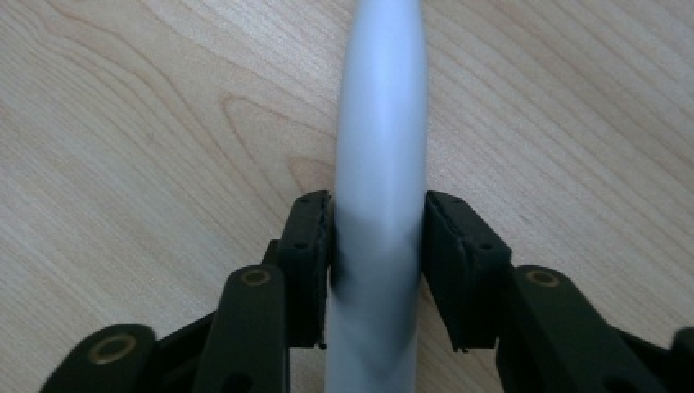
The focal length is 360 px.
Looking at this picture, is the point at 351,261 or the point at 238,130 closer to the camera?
the point at 351,261

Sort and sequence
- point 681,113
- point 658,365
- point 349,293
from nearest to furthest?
point 658,365, point 349,293, point 681,113

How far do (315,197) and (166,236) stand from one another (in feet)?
0.181

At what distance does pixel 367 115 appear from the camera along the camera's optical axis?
3.22 inches

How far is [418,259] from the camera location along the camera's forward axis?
8.6 centimetres

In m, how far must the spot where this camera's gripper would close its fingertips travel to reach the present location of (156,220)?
0.069

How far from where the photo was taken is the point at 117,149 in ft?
0.368

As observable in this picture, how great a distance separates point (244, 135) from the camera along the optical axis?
0.364 ft

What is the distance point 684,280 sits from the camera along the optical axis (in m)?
0.110

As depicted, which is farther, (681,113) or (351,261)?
(681,113)

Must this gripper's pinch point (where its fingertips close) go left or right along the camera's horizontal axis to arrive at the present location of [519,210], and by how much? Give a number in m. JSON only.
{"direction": "right", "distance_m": 0.045}

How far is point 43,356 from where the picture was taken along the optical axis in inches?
4.51

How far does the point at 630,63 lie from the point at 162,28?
145 mm

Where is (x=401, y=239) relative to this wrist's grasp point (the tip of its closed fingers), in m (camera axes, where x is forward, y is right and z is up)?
(-0.030, 0.004, -0.002)

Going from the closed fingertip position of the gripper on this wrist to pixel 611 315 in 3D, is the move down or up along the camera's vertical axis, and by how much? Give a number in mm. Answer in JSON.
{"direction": "down", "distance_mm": 29}

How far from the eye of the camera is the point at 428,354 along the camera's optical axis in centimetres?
11.1

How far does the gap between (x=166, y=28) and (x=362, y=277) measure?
9.7 cm

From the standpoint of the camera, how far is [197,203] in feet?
0.368

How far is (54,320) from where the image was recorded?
0.114 m

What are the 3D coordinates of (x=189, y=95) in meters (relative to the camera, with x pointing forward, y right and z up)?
(0.111, -0.049, 0.032)

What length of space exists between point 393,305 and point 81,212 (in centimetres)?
10.3

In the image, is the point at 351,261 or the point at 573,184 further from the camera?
the point at 573,184

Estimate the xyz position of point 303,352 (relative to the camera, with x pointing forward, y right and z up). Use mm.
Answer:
(113, -13, -49)

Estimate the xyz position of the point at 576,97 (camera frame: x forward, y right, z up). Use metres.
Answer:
(0.108, 0.071, 0.031)

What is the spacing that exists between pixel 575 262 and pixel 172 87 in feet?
0.451

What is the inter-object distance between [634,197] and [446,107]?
6.5cm

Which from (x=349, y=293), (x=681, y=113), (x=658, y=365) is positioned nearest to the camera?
(x=658, y=365)
